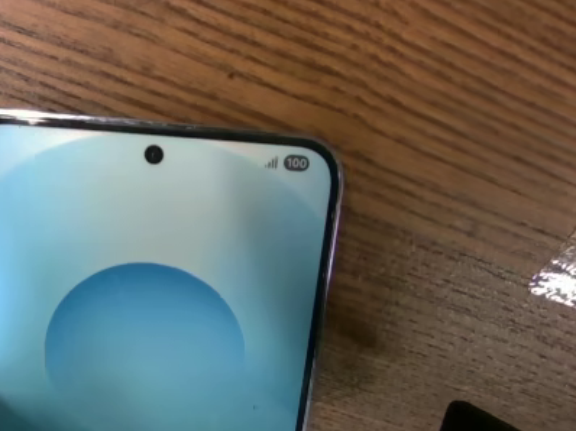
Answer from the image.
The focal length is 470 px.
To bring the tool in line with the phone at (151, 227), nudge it left.
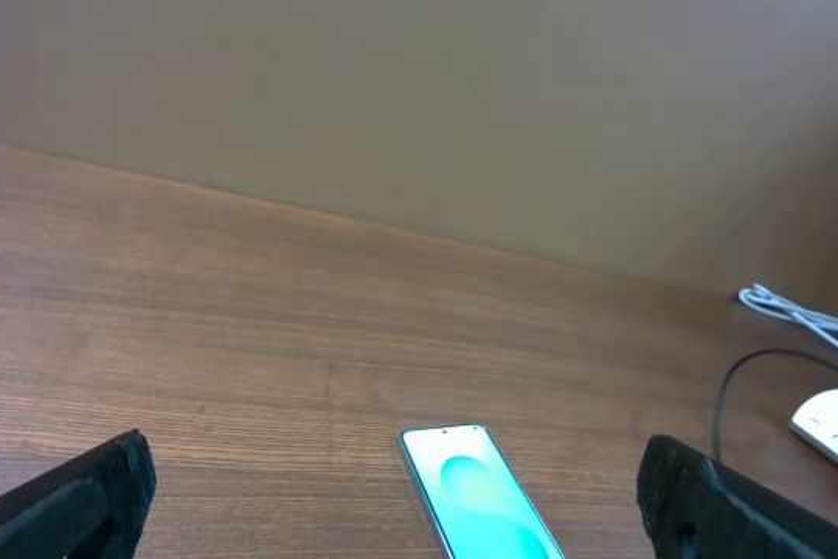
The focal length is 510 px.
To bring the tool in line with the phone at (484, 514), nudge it right.
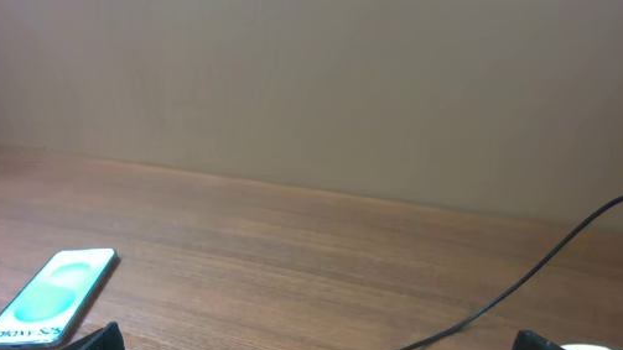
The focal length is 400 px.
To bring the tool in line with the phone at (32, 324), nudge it left.
